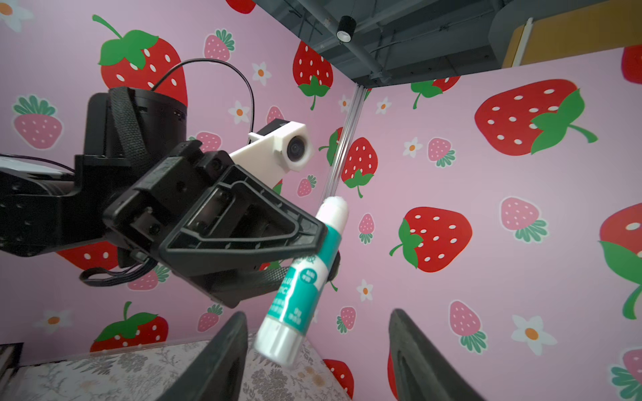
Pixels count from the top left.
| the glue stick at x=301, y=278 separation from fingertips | 2.5 cm |
